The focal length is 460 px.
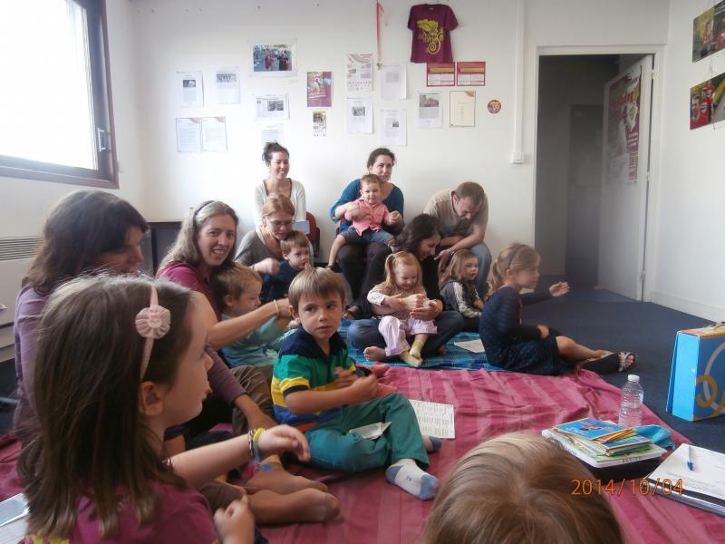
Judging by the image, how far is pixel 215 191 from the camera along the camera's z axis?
4230mm

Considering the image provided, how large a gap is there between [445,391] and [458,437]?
45 centimetres

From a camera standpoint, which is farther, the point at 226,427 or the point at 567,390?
the point at 567,390

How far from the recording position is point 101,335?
62 cm

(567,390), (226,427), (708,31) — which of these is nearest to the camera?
(226,427)

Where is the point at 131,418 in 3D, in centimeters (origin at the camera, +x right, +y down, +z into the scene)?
(-32, 20, 64)

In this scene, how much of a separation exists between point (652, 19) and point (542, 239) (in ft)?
9.23

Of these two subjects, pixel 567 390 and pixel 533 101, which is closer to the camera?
pixel 567 390

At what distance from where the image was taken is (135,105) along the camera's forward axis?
413cm

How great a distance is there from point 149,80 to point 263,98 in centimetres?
105

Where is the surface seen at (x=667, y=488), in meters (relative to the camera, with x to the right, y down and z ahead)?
(0.81, 0.58, 1.23)

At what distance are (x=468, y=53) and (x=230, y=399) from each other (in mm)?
3688

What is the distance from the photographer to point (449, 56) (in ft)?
13.0

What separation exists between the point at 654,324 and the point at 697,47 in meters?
2.11

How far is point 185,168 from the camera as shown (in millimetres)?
4211

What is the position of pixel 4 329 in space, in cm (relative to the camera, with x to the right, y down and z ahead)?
(-195, 31, 253)

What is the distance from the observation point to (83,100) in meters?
3.58

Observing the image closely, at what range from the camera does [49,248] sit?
116 cm

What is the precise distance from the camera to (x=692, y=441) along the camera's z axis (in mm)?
1578

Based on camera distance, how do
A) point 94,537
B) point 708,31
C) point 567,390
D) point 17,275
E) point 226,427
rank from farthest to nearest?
point 708,31 > point 17,275 > point 567,390 > point 226,427 > point 94,537

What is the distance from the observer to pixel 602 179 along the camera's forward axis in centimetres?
526

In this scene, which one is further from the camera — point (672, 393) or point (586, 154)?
point (586, 154)

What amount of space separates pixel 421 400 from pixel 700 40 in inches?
138
